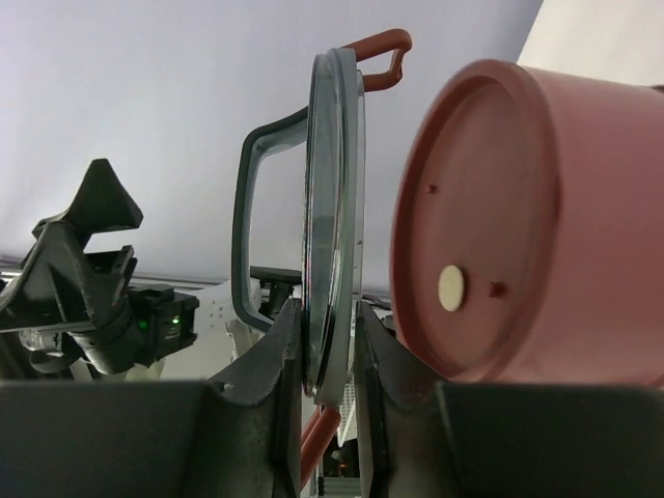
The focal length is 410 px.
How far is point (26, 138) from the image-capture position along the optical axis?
0.668 m

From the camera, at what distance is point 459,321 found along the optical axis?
18.4cm

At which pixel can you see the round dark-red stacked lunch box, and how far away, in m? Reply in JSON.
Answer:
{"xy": [519, 218], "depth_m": 0.146}

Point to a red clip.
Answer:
[381, 47]

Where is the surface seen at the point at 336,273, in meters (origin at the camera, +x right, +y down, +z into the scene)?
(0.000, 0.006, 0.119)

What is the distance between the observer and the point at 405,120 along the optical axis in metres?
0.671

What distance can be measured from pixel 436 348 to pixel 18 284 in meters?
0.300

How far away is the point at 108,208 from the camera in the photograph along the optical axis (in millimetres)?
379

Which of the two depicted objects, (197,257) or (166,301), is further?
(197,257)

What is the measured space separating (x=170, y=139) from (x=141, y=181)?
10.7 cm

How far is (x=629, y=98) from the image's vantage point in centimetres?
14.0

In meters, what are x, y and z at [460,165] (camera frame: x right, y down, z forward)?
(0.061, -0.043, 0.198)

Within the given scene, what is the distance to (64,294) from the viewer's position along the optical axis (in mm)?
305

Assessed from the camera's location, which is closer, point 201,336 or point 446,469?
point 446,469

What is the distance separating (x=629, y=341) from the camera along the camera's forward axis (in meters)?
0.136

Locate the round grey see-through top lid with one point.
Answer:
(334, 198)

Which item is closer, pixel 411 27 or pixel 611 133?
pixel 611 133

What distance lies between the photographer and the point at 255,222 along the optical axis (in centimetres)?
77.9

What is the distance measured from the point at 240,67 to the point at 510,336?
593 millimetres

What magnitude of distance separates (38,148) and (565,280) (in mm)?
820
